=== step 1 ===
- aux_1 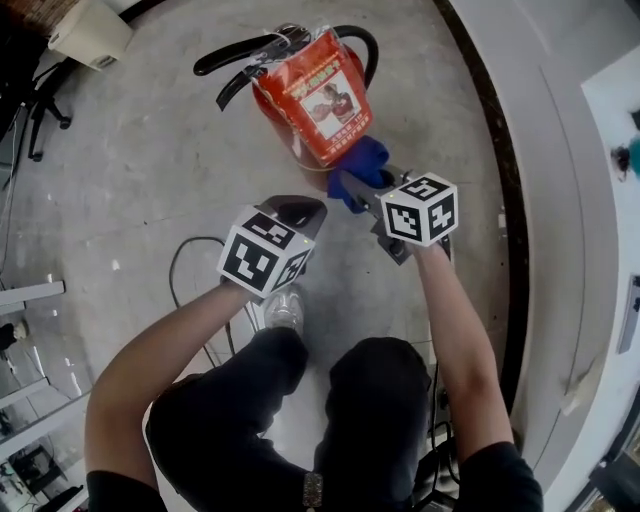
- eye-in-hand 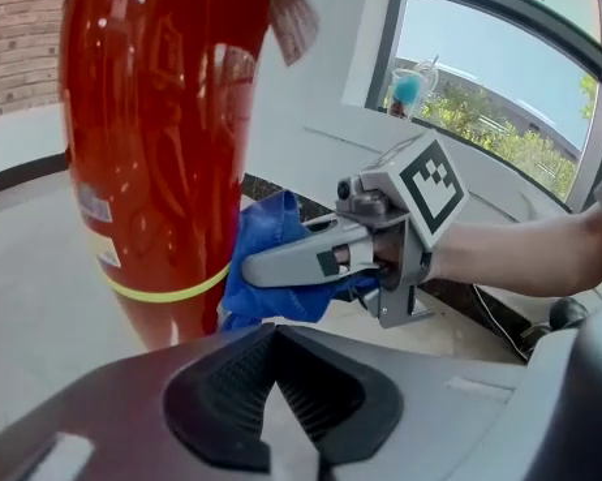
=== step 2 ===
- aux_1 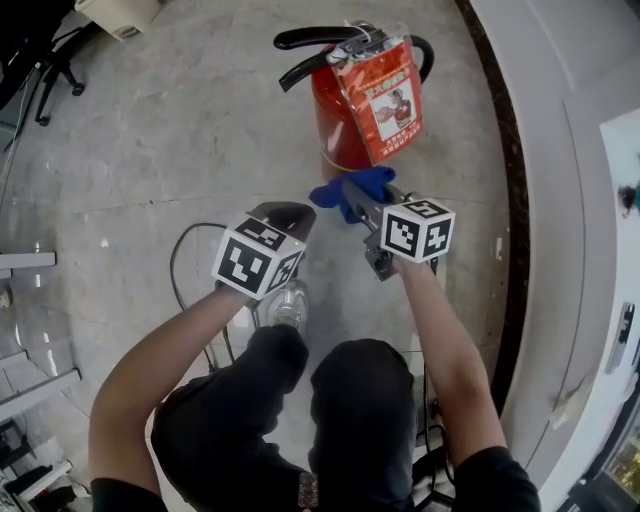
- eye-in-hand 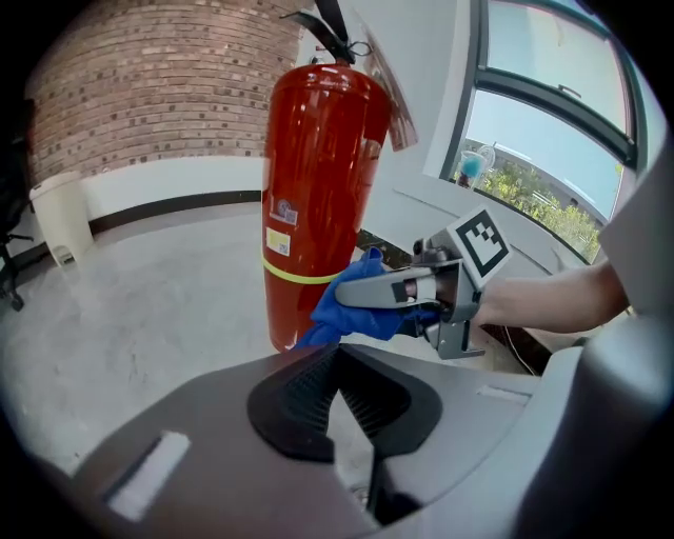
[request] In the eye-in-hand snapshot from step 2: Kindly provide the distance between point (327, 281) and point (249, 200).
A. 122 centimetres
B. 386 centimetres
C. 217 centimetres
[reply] A
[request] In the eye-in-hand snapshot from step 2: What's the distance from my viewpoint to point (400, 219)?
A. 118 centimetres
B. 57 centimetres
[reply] B
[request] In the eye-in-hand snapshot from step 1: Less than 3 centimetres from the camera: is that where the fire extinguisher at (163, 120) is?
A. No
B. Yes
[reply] A
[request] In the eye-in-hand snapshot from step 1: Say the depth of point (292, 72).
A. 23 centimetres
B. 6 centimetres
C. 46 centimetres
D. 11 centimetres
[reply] C
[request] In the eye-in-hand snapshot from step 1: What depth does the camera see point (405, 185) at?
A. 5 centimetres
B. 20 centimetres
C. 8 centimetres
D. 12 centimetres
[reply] D
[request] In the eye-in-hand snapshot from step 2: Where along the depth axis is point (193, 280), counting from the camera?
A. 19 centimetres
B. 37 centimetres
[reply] B
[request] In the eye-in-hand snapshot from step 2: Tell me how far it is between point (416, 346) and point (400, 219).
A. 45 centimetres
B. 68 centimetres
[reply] A
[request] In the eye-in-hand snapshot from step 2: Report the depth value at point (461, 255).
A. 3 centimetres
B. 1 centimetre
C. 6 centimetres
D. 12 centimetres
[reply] D
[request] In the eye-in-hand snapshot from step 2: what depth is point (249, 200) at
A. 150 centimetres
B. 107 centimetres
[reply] B
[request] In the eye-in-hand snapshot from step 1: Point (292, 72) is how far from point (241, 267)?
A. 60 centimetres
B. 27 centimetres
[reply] A
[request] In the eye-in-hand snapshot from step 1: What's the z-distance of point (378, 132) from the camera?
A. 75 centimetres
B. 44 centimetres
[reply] B
